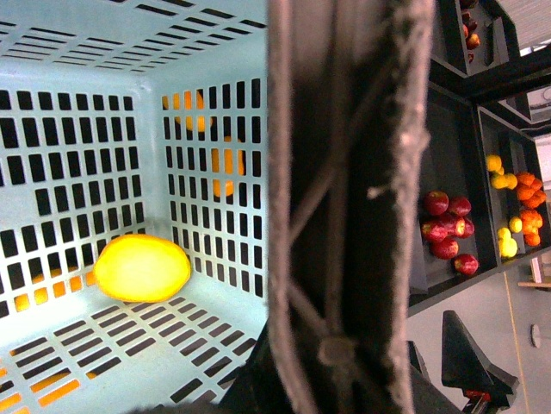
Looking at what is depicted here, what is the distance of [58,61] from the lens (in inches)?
6.70
